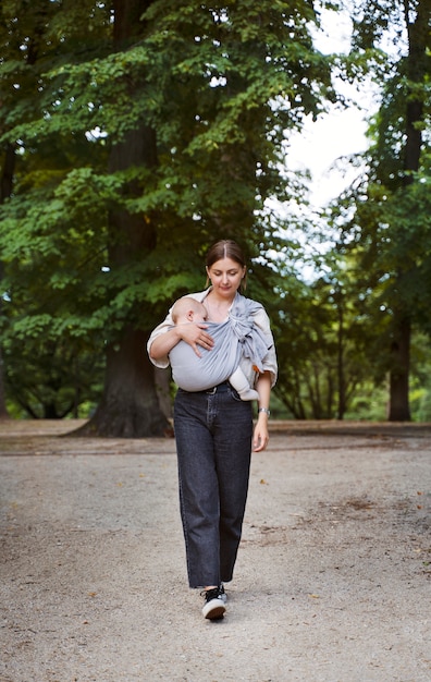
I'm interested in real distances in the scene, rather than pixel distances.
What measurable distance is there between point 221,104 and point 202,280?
2.74 metres

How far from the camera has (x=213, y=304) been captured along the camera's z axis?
5.08 metres

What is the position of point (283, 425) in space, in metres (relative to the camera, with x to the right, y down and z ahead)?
(1.62, 2.00, 23.97)

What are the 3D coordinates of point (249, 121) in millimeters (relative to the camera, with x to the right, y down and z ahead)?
(511, -3267, 15023)

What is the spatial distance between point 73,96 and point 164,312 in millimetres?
3778

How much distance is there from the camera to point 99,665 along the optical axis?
4.09 meters

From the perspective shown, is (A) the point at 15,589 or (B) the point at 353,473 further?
(B) the point at 353,473

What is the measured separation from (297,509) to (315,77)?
326 inches

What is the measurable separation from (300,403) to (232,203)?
21761 millimetres

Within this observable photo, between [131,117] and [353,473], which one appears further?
[131,117]

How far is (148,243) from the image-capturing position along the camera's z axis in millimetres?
17750

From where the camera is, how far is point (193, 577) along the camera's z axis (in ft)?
16.0

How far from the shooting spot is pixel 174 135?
15.4m

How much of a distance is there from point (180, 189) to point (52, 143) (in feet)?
18.0

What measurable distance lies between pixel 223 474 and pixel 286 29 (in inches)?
445

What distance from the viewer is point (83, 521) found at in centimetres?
801

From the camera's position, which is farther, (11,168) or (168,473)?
(11,168)

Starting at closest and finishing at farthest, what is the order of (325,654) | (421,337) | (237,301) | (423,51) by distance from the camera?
(325,654), (237,301), (423,51), (421,337)

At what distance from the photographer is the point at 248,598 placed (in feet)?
17.2

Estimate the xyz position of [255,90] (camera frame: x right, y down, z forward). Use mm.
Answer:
(550, -3458, 13961)

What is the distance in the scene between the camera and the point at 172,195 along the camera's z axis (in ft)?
50.4

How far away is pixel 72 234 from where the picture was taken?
1725cm

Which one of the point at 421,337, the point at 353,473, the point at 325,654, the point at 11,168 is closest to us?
the point at 325,654
